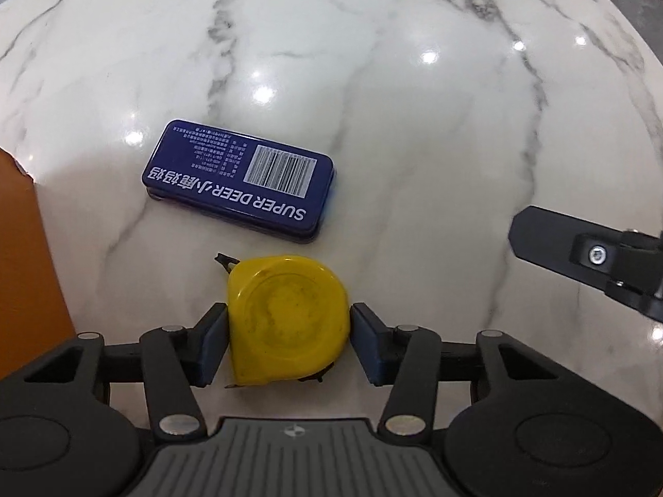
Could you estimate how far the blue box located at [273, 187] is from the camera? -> 17.2 centimeters
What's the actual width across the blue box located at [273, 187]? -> 4.2 centimeters
